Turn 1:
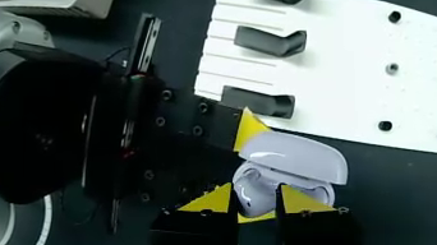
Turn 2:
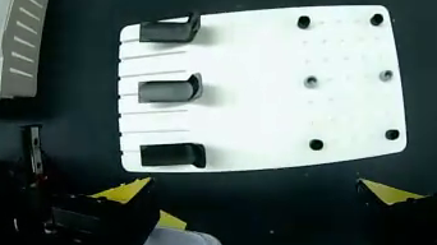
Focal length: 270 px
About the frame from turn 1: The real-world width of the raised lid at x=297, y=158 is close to 1.6 centimetres.
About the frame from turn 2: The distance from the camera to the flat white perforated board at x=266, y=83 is 26.0 centimetres.
